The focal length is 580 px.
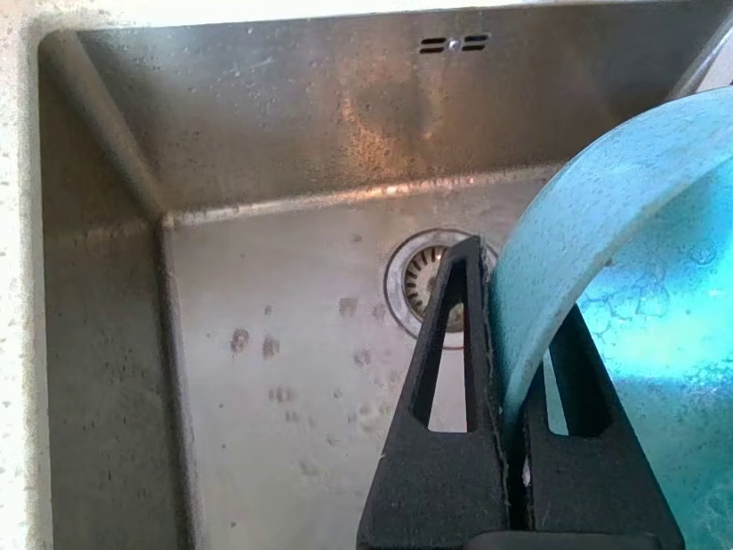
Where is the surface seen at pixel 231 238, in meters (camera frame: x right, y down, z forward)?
(-0.114, -0.031, 0.518)

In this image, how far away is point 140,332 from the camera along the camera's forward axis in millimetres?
412

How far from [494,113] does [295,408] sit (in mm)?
294

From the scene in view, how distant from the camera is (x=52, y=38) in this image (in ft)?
1.109

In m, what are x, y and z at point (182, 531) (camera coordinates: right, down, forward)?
(-0.125, 0.177, 0.412)

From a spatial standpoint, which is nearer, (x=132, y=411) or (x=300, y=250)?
(x=132, y=411)

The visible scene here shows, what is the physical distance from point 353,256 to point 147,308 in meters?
0.174

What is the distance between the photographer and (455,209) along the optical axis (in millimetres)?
550

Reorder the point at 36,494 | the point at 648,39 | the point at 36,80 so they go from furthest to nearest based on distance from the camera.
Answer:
the point at 648,39 > the point at 36,80 > the point at 36,494

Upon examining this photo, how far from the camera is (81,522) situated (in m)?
0.266

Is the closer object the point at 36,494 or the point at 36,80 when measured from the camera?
the point at 36,494

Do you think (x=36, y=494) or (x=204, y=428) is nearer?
(x=36, y=494)

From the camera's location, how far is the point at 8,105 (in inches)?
11.92

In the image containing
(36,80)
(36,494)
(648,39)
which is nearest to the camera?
(36,494)

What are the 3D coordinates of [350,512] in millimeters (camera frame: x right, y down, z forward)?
(-11, 183, 446)

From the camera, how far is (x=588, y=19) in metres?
0.407

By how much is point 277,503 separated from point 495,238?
29.8 centimetres

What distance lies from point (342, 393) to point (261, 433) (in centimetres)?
7.0

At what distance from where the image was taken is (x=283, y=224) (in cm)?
52.9

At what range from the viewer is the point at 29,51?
0.322 m

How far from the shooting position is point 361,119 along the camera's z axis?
18.05 inches

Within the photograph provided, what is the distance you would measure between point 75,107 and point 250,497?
0.961 ft

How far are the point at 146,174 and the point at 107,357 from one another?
17.3cm
